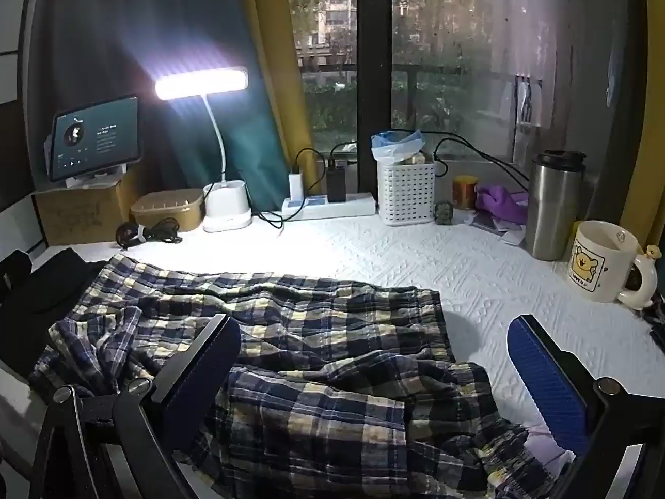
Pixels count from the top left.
**The cardboard box at (104, 202) would end up on which side, left or right, if the picture were turned through 180°?**
right

**If the cardboard box at (104, 202) were slid sideways to the nearer side edge of the photo, which edge would it reach, left or right?**
left

